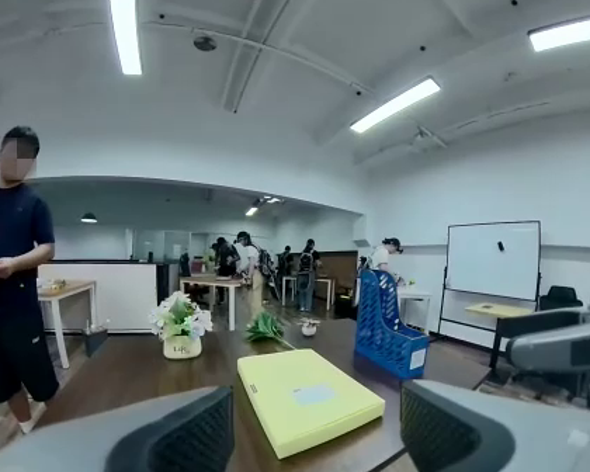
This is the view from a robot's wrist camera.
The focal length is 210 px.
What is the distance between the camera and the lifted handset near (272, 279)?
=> No lifted handset visible
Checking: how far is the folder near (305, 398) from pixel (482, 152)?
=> 3.51 m
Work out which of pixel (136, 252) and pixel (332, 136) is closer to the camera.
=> Pixel (332, 136)
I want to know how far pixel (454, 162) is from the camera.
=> 2.64 m
